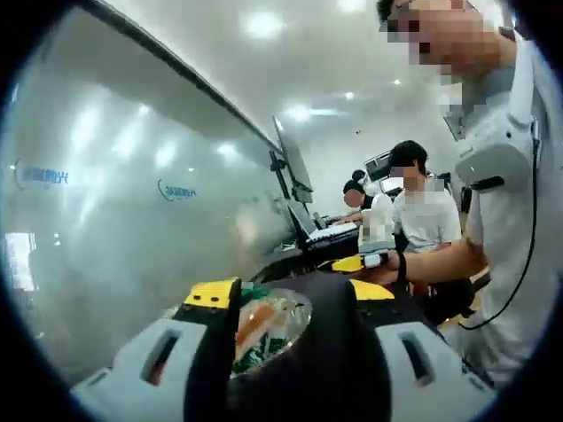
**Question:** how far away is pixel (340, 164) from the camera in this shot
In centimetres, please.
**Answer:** 327.6 cm.

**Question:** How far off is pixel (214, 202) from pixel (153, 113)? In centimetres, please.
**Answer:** 62.0 cm.

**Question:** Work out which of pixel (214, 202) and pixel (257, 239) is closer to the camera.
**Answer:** Pixel (214, 202).

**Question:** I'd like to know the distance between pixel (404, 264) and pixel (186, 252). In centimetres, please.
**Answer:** 77.4 cm.

